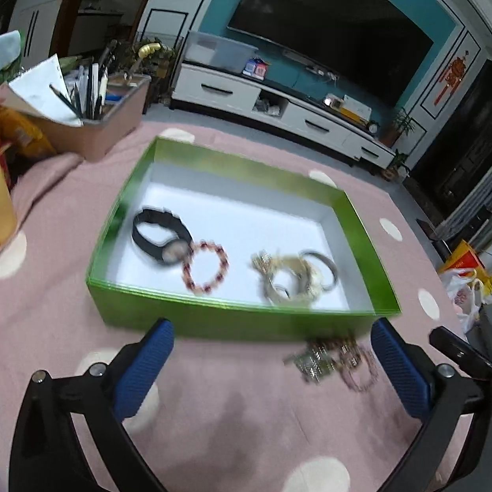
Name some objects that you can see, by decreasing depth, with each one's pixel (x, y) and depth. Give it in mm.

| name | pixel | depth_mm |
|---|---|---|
| white tv cabinet | [232, 94] | 1445 |
| clear plastic container | [230, 55] | 1235 |
| pink bracelet | [367, 355] | 255 |
| red bead bracelet | [206, 289] | 230 |
| black wristwatch | [175, 250] | 218 |
| green box | [118, 304] | 137 |

